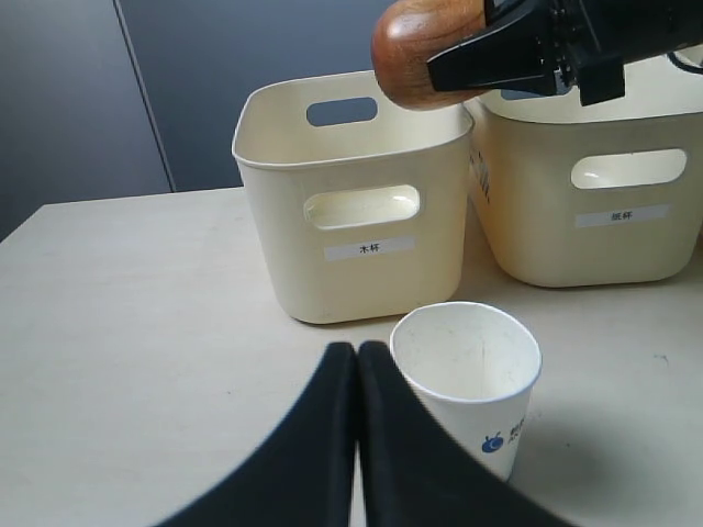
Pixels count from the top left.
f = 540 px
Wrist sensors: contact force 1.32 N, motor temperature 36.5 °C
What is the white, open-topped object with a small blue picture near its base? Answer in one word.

Cup

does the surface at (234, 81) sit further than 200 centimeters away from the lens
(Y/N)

N.

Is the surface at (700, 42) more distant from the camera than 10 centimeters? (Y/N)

Y.

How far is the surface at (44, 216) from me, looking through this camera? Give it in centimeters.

70.9 centimeters.

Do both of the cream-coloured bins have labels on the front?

Yes, each bin has a label below its front handle hole.

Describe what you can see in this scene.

Two cream-coloured plastic bins with labels stand on a pale table, with a white cup in front of them. A black gripper at the upper right holds a rounded, shiny brown object above the bins. The dark fingers of another gripper reach in from the bottom of the view, and a grey surface is behind the table.

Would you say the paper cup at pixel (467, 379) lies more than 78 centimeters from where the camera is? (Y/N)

N.

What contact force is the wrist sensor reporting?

The contact force is 1.32 N.

